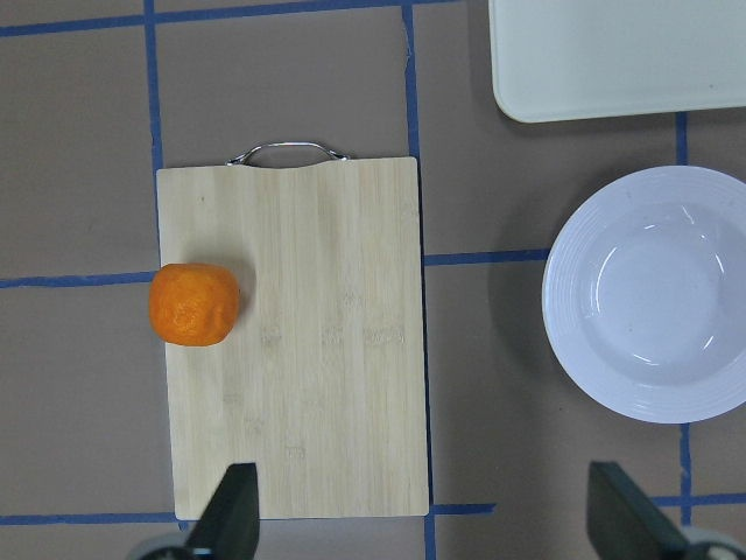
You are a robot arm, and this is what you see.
1. Please find the distance between the plate at pixel x=644, y=292 and the gripper's fingertips.
Options: 23 inches | 16 inches | 33 inches
16 inches
2. How should I move — left/right, up/down — so the gripper aims at the orange at pixel x=192, y=296?
Options: 6 inches to the right, then 1 inch up | 6 inches to the left, then 1 inch up
6 inches to the left, then 1 inch up
3. How far does the arm still need to advance before the fingertips are even with the orange at pixel x=192, y=296?
Options: 5 inches | 11 inches
11 inches
